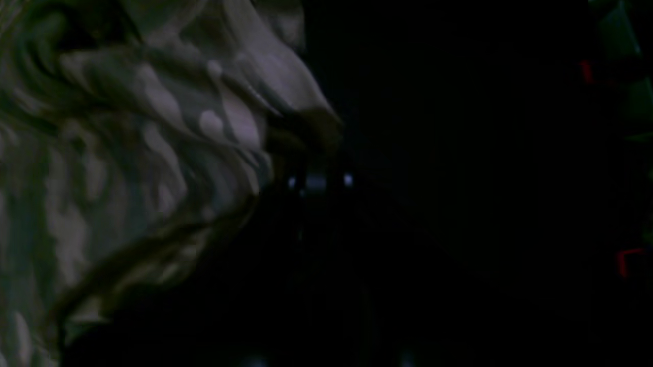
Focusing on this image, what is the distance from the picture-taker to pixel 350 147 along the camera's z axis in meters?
0.217

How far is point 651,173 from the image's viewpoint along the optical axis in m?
0.325

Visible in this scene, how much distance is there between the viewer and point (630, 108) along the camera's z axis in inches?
12.50

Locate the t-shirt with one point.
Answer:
(153, 128)

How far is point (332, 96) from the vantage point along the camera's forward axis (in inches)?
8.62
